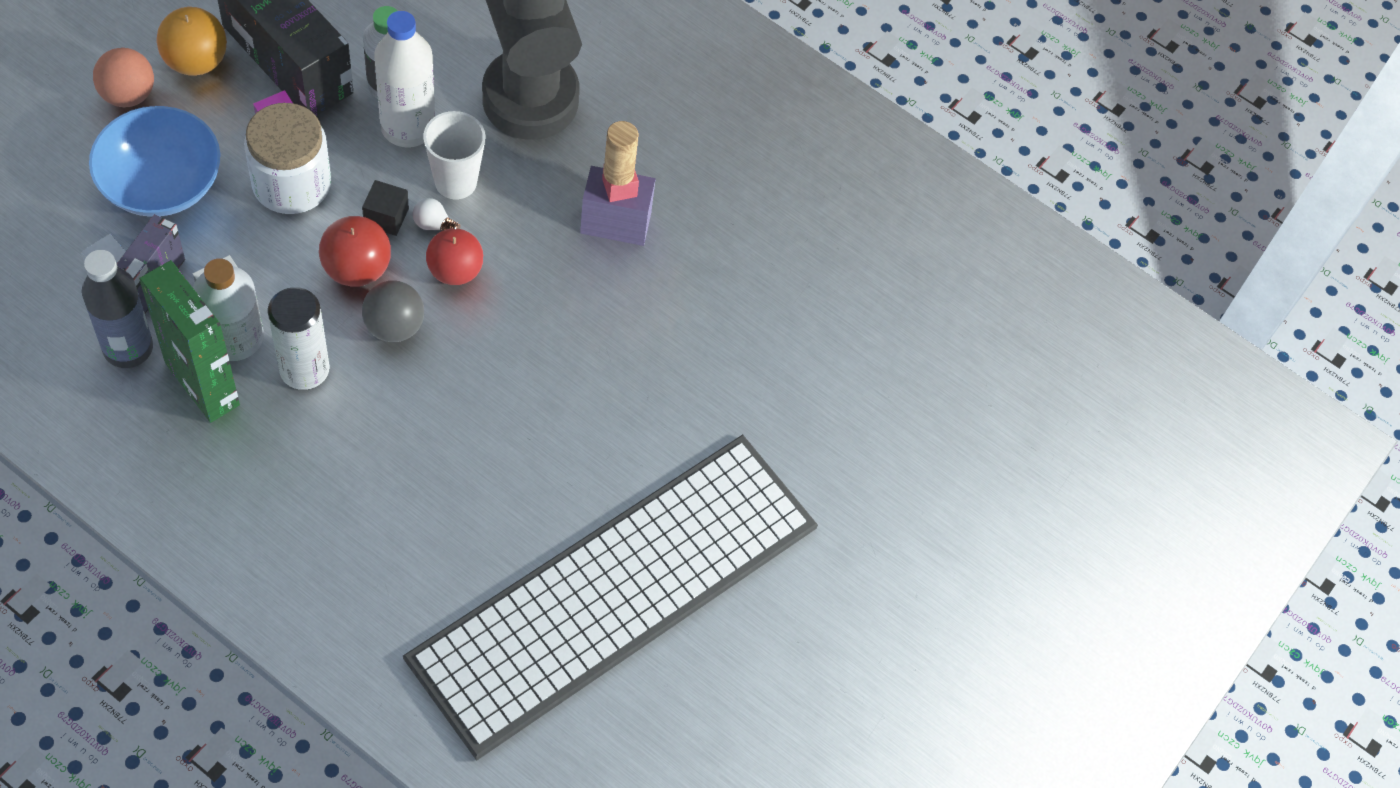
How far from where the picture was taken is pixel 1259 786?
3.023 m

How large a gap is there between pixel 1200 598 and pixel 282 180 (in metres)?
1.084

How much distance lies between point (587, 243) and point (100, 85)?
0.573m

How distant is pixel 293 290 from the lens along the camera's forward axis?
2.044 meters

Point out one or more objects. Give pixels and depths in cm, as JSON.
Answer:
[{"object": "block", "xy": [386, 206], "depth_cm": 221.2}, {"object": "bottle", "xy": [404, 82], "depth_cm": 218.8}]

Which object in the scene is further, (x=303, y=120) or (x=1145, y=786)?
(x=303, y=120)

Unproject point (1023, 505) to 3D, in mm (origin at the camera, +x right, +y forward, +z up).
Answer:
(349, 2156, -120)

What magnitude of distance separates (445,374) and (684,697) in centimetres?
44.3

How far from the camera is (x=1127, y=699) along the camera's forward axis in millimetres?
2063

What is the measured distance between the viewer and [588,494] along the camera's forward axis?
211.5 centimetres

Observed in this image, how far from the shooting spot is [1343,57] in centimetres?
369.6

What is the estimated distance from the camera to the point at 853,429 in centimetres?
218.0

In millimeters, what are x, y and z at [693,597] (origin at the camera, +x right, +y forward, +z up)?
(-7, 2056, -209)

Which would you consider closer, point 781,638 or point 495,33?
point 781,638

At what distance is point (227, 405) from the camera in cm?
210.8

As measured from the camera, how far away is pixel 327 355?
2.128m

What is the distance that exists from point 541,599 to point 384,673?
0.173 meters

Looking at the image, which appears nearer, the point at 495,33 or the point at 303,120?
the point at 303,120
